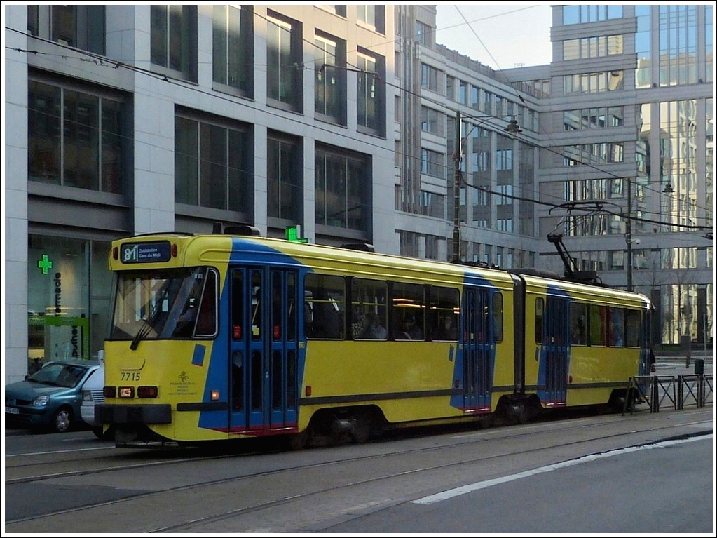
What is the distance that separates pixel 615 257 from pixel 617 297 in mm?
53318

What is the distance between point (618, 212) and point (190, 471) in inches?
2287

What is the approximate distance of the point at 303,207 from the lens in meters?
35.7

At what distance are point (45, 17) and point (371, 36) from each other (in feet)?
46.9

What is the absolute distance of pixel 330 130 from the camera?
36688 mm

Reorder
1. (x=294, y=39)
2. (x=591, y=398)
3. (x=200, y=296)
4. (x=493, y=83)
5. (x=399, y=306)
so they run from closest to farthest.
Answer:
(x=200, y=296) < (x=399, y=306) < (x=591, y=398) < (x=294, y=39) < (x=493, y=83)

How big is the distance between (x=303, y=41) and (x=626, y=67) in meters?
43.4

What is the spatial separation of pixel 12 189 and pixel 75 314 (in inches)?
167

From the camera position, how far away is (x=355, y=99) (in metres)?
37.9

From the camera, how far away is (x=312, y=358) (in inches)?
629

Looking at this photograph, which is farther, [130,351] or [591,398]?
[591,398]

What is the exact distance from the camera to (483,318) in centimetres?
2039

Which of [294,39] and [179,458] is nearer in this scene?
[179,458]

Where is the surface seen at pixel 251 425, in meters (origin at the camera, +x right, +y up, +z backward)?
(-1.45, -2.13, -14.91)

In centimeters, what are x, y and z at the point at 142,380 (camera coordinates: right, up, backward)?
(-285, -147, -1444)

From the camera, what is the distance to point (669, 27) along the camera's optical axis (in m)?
79.8

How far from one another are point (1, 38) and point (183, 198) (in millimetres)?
11717

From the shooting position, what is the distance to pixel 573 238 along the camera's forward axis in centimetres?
7687

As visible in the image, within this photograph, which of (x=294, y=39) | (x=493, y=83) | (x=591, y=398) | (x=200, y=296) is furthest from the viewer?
(x=493, y=83)

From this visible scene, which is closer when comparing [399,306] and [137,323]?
[137,323]

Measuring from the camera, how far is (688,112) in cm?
7962

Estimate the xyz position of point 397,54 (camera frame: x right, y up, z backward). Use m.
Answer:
(2.15, 11.95, -61.00)

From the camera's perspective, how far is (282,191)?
1382 inches
